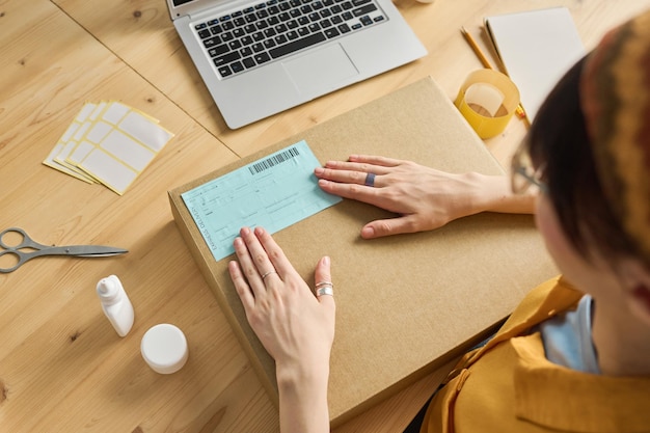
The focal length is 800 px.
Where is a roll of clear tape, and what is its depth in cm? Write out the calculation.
Pixel: (487, 102)
Edge pixels: (487, 70), (488, 137)
Apparent span = √((488 - 487)² + (137 - 70)²) = 67 px
Physical span ≈ 10.2 cm
Distance = focal length × physical span / apparent span = 800 × 10.2 / 67 = 121.8 cm
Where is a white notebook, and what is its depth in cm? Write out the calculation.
Pixel: (536, 50)
Edge pixels: (532, 120), (533, 10)
Apparent span = √((533 - 532)² + (120 - 10)²) = 110 px
Physical span ≈ 17.8 cm
Distance = focal length × physical span / apparent span = 800 × 17.8 / 110 = 129.5 cm
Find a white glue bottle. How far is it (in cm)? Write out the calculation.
Pixel: (115, 304)
Edge pixels: (106, 277), (127, 333)
Apparent span = √((127 - 106)² + (333 - 277)²) = 60 px
Physical span ≈ 7.3 cm
Distance = focal length × physical span / apparent span = 800 × 7.3 / 60 = 97.3 cm
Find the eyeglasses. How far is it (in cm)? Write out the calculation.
Pixel: (524, 171)
Edge pixels: (519, 145), (527, 189)
Apparent span = √((527 - 519)² + (189 - 145)²) = 45 px
Physical span ≈ 4.4 cm
Distance = focal length × physical span / apparent span = 800 × 4.4 / 45 = 78.2 cm
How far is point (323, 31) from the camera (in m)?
1.240
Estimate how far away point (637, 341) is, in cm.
82.2
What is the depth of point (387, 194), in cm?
105.5
